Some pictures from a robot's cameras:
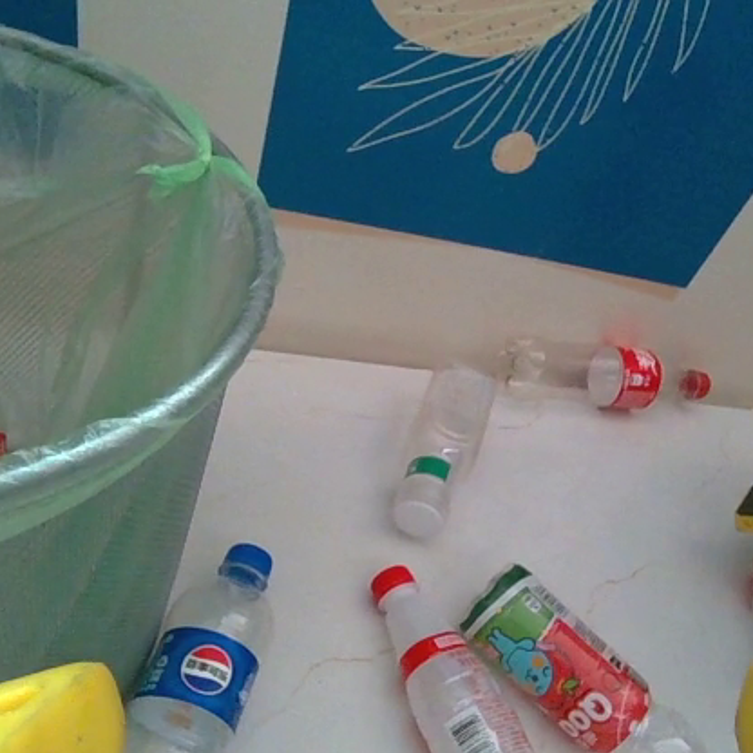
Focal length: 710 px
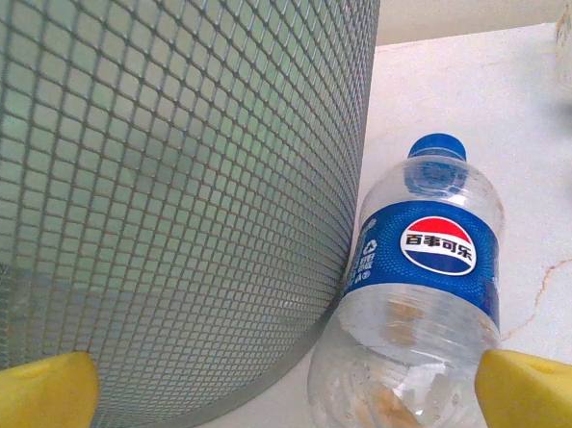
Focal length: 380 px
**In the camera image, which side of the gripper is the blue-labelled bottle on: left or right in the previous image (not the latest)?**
Left

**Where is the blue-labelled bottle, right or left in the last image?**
Right

